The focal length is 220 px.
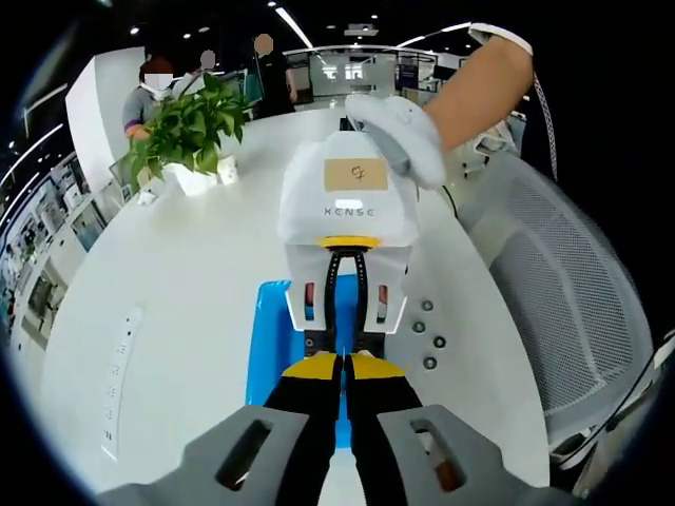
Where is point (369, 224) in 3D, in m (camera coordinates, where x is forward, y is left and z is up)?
(0.085, -0.011, 0.012)

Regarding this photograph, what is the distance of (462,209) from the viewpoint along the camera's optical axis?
1.240 feet

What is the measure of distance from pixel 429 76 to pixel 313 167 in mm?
5504

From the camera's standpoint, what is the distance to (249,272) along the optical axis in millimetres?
315

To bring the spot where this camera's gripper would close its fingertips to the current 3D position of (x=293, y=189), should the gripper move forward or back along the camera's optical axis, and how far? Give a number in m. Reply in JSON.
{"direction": "back", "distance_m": 0.025}

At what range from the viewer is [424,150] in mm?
85

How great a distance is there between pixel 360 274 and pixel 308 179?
0.079m

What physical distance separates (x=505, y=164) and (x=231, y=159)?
2.072ft

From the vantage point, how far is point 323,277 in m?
0.149

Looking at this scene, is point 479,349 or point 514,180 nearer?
point 479,349

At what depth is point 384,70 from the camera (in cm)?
381.1

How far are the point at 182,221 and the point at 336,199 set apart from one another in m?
0.526

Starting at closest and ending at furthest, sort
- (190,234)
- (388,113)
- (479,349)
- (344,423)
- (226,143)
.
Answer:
(388,113) < (344,423) < (479,349) < (190,234) < (226,143)

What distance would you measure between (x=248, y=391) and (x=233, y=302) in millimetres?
155

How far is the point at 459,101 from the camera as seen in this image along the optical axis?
0.169m

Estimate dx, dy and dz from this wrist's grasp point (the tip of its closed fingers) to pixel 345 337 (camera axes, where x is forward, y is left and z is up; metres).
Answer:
(0.120, -0.001, -0.034)

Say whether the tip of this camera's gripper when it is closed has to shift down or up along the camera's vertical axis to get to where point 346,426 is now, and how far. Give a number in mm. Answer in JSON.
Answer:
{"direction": "down", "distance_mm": 104}

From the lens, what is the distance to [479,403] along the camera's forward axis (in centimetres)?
16.3

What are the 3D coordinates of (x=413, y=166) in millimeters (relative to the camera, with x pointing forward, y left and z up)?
(92, -33, 40)

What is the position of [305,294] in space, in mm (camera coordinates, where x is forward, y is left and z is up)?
(150, 25, -28)

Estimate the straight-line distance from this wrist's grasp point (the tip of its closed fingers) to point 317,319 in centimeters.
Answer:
4.0

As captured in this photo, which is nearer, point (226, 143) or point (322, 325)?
point (322, 325)

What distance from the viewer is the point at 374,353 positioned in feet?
0.475

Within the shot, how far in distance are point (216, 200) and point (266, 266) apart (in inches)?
11.94

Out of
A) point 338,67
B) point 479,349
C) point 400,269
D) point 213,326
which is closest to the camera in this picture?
point 400,269

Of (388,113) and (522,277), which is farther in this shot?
(522,277)

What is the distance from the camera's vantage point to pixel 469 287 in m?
0.271
